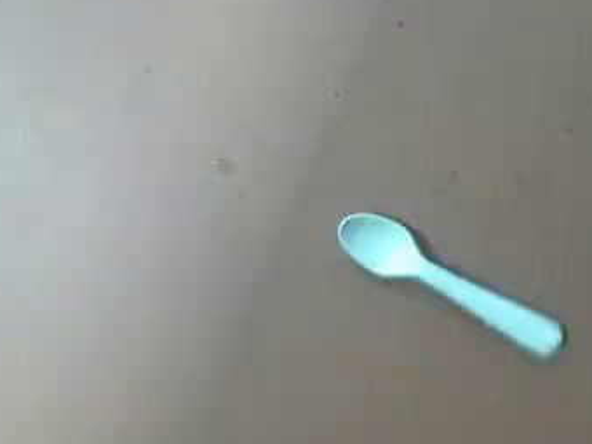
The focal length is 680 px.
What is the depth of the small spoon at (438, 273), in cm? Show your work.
Physical span ≈ 15.2 cm
Endpoints: (340, 224), (564, 338)
Apparent span = √((564 - 340)² + (338 - 224)²) = 251 px
Depth = focal length × physical span / apparent span = 680 × 15.2 / 251 = 41.2 cm
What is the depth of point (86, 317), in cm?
42.2
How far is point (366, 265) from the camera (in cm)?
40.7
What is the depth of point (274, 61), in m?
0.387
